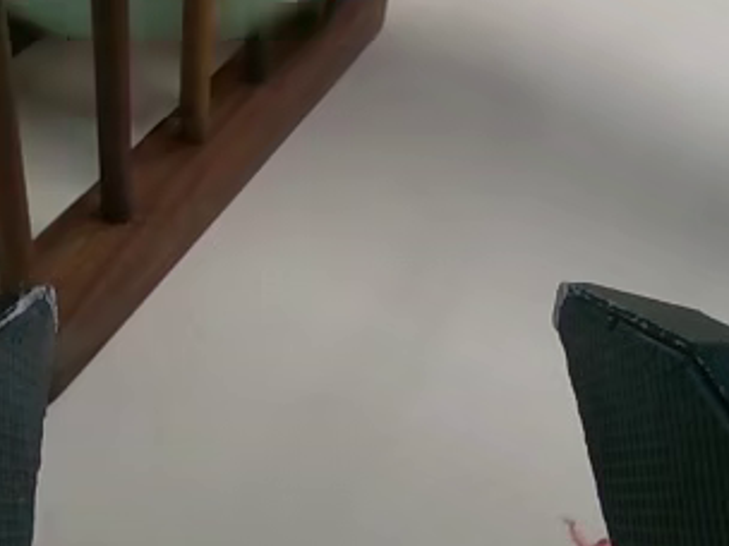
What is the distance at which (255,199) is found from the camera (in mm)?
262

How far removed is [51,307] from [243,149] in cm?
16.9

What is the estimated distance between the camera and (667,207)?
285 mm

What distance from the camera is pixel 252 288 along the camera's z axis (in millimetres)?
237

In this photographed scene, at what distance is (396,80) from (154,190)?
0.363 ft

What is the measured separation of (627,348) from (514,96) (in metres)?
0.237

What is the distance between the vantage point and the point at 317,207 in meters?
0.264

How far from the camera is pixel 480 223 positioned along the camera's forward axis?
26.8 cm

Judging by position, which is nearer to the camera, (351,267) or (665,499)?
(665,499)

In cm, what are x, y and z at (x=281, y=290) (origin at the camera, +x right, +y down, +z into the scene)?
(-2.1, 0.4, 23.8)

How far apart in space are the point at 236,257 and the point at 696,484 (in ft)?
0.579

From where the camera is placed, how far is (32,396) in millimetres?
92

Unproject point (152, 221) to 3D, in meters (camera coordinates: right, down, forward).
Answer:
(-0.053, -0.013, 0.233)

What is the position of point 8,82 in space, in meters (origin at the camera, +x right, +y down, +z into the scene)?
(-0.066, -0.035, 0.168)

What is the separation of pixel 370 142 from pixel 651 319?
0.206 m

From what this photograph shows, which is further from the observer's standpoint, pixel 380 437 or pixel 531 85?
pixel 531 85

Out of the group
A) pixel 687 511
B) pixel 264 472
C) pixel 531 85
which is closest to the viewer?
pixel 687 511

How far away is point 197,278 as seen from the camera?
237 millimetres

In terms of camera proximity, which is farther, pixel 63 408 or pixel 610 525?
pixel 63 408

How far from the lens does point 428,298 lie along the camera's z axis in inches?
9.57

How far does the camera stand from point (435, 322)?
238 mm

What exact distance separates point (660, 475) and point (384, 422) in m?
0.128

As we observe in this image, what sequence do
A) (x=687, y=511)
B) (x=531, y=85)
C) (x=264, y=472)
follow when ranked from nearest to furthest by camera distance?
(x=687, y=511)
(x=264, y=472)
(x=531, y=85)
